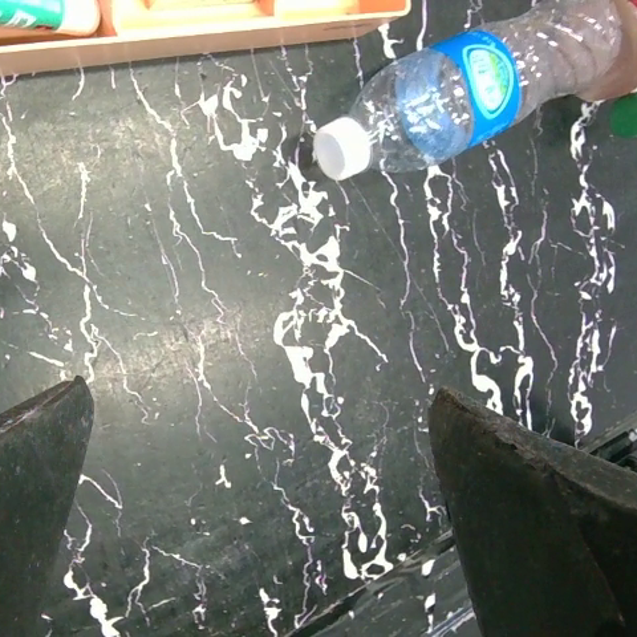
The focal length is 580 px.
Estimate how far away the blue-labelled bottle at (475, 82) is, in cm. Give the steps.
Real size ≈ 5.8 cm
Opposite edges: (457, 36), (495, 134)
Apparent size = √((495 − 457)² + (134 − 36)²) = 105 px
Distance from the camera = focal length × real size / apparent size = 580 × 5.8 / 105 = 32.0 cm
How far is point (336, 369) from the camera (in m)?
0.374
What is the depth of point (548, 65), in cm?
33.7
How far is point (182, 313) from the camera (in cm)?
32.1
